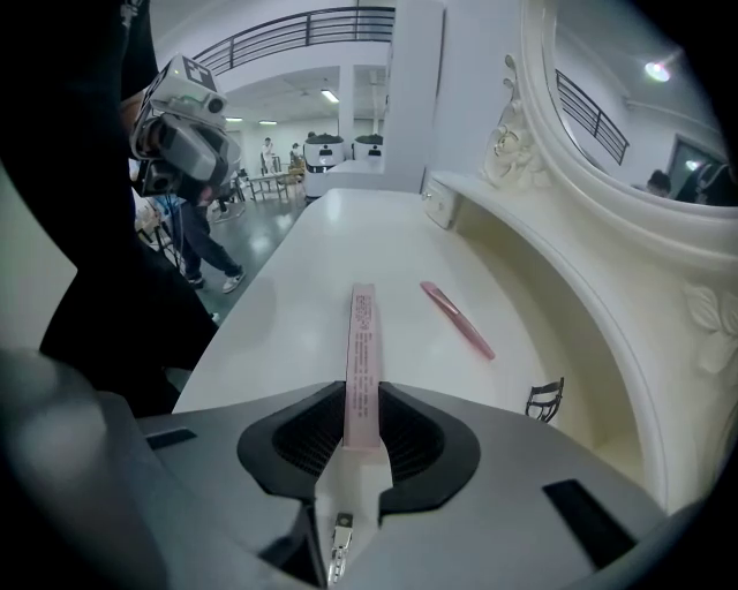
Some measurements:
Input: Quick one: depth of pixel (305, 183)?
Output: 217.9 centimetres
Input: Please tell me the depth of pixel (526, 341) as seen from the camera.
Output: 14.5 centimetres
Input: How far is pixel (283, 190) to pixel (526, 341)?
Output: 424.6 centimetres
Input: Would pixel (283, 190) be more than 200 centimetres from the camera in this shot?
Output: Yes
